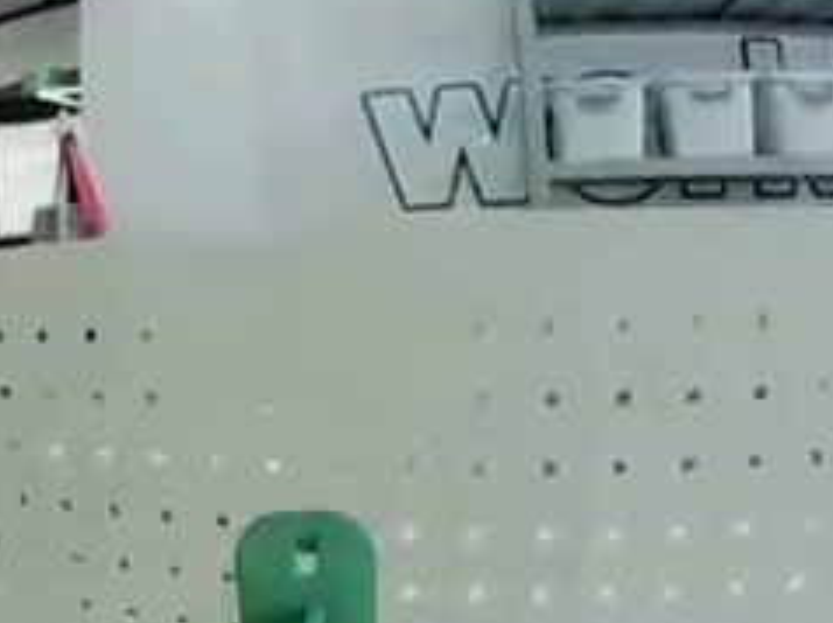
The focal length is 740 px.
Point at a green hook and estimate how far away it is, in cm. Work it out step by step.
Location: (306, 586)
Edges: (239, 610), (376, 610)
Apparent size = 376 - 239 = 137 px
True size ≈ 2.4 cm
Distance from the camera = focal length * true size / apparent size = 740 * 2.4 / 137 = 13.0 cm
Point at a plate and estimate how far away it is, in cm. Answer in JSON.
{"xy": [582, 463], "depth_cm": 24.7}
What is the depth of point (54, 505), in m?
0.316
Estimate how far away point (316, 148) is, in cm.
270.2
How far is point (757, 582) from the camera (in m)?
0.233
